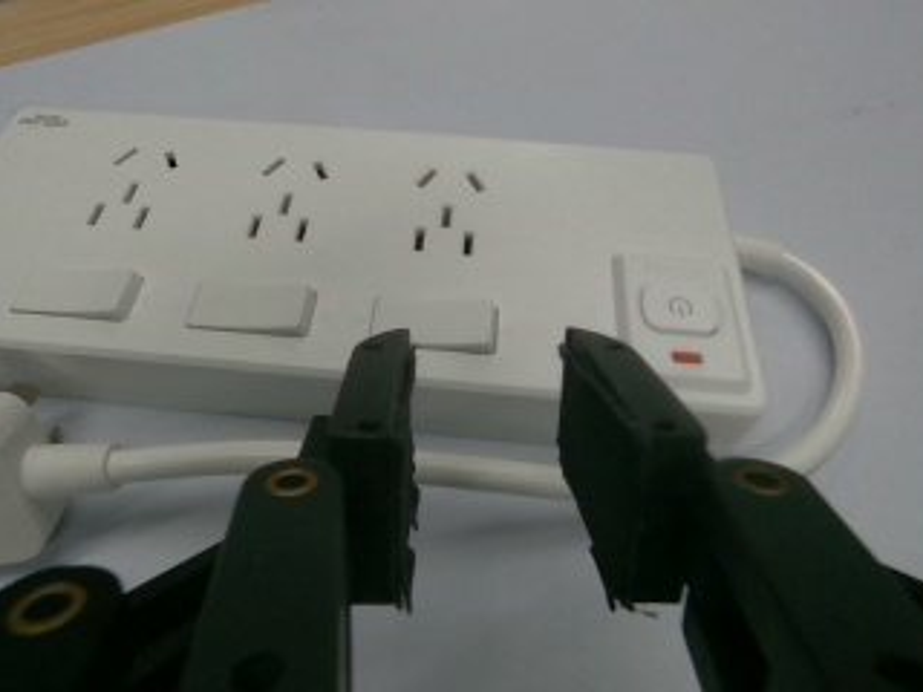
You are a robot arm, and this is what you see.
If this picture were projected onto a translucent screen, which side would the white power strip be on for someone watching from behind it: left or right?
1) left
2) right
2)
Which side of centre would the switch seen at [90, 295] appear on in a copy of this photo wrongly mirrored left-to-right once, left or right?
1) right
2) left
1)
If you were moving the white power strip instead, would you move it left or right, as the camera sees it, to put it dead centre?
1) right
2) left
1)
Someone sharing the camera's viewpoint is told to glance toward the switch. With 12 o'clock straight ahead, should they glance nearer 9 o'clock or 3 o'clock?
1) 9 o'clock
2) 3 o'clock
1)
